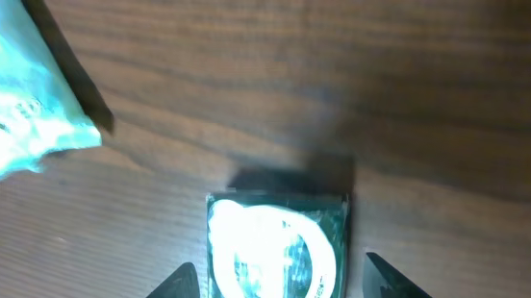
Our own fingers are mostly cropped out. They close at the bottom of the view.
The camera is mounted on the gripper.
1. Teleop check: in the wrist view, should I jog up or down to line up with the pale green Zappy wipes pack at [27, 120], and how far? Give it in cm.
3.0 cm up
2. Operator check: the pale green Zappy wipes pack at [27, 120] left or right of TCP?
left
3. If we only count the gripper's forward direction, how far is the pale green Zappy wipes pack at [27, 120] from the fingertips? Give it in cm.
8.0 cm
